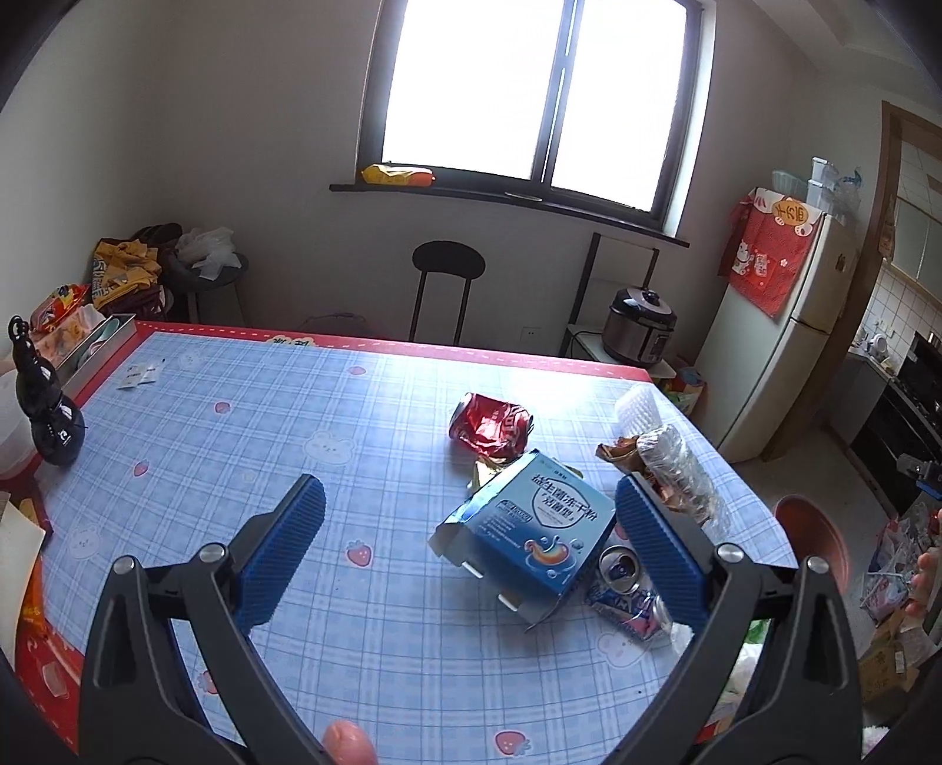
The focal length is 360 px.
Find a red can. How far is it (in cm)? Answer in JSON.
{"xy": [495, 428], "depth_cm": 46.1}
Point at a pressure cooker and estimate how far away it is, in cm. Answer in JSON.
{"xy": [639, 325], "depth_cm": 123.4}
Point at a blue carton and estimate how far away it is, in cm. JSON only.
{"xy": [534, 527], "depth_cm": 32.4}
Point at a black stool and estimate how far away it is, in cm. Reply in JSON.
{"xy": [456, 259], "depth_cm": 115.3}
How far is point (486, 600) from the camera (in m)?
0.30
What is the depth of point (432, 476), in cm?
41.6
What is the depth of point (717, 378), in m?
1.55
